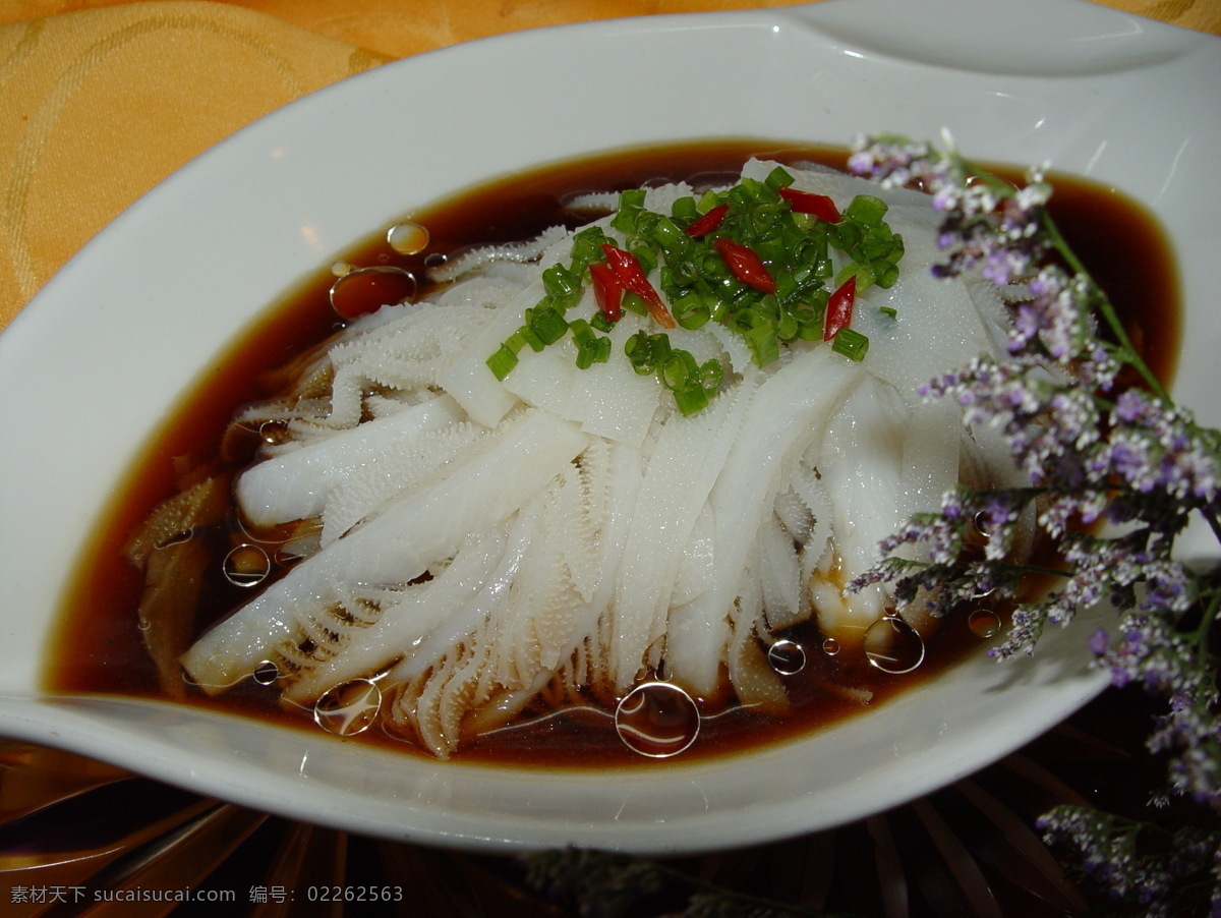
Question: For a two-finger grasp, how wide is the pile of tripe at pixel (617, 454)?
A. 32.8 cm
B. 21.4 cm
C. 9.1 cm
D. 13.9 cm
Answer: C. 9.1 cm

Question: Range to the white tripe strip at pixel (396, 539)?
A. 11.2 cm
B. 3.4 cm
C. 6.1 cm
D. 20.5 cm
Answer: D. 20.5 cm

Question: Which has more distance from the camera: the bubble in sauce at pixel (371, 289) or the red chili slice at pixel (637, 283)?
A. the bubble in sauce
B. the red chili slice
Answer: A. the bubble in sauce

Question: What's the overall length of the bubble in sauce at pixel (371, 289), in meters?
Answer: 0.018 m

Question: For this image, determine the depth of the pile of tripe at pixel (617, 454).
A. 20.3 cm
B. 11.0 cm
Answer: A. 20.3 cm

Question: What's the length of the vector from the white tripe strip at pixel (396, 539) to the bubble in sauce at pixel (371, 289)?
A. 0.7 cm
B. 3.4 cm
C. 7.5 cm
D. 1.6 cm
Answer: C. 7.5 cm

